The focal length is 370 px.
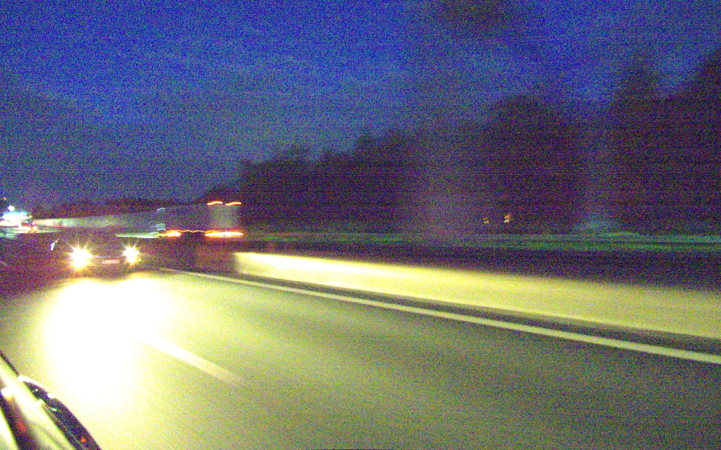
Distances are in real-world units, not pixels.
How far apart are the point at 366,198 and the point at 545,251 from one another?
3043 centimetres

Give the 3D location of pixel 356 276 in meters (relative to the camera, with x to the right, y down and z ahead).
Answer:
(0.04, 1.24, 9.14)

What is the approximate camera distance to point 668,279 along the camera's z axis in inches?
207

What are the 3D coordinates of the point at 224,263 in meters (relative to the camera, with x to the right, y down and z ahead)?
(-4.64, 1.39, 13.32)

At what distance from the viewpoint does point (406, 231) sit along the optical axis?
1360 inches

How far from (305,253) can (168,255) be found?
945 cm

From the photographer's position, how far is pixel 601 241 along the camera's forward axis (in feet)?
76.1

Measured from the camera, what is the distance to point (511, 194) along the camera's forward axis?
28.9 metres

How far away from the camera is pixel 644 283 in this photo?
544 centimetres

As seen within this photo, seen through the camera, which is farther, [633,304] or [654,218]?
[654,218]

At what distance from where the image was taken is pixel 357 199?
43.1 metres

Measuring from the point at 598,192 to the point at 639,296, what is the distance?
2135 centimetres

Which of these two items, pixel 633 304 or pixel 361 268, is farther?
pixel 361 268

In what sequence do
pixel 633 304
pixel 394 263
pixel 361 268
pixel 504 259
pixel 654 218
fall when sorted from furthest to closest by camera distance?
pixel 654 218 → pixel 361 268 → pixel 394 263 → pixel 504 259 → pixel 633 304

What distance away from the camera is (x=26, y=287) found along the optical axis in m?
10.1

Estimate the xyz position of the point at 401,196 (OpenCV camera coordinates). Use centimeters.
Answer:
(457, -261, 3680)

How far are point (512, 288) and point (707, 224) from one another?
23125mm

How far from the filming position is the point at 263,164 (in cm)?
5093

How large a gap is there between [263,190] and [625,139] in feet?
131

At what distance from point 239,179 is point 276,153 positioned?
6750 millimetres

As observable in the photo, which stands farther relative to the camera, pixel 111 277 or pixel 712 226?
pixel 712 226

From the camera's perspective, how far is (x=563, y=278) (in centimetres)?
611

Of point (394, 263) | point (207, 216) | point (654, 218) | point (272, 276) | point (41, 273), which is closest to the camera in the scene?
point (394, 263)
